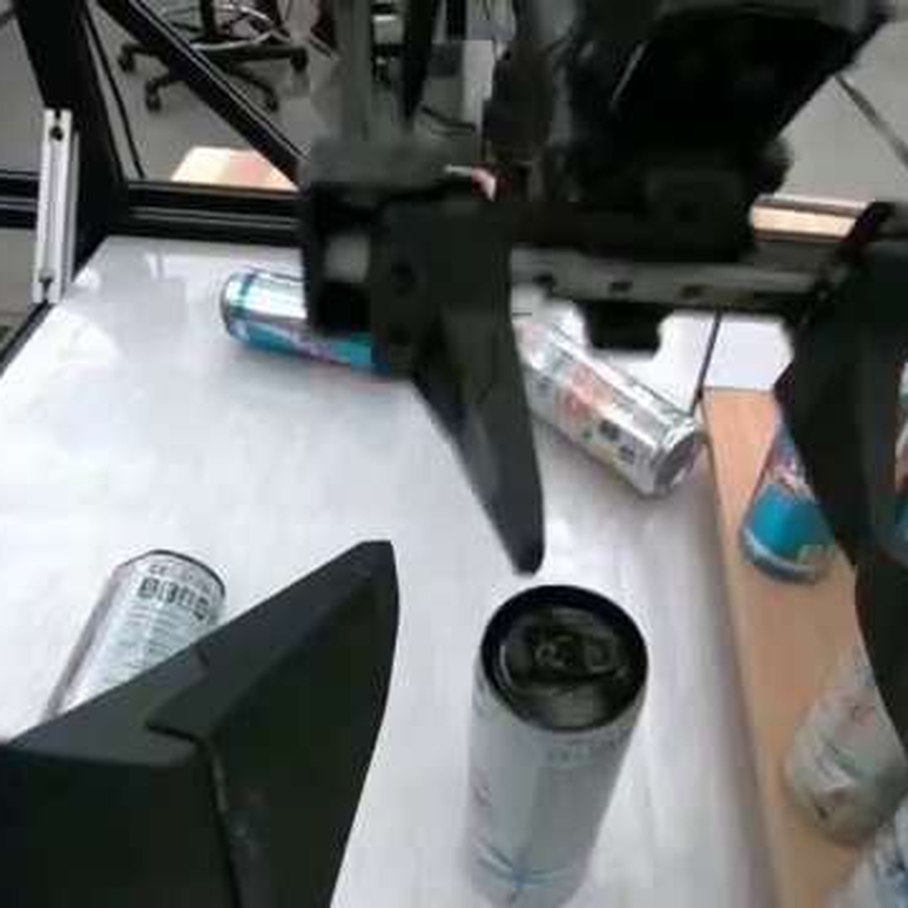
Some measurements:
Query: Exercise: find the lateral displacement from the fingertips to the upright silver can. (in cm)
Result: left by 0.9
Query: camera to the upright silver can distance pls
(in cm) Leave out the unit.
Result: 24.7
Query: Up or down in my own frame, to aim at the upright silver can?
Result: down
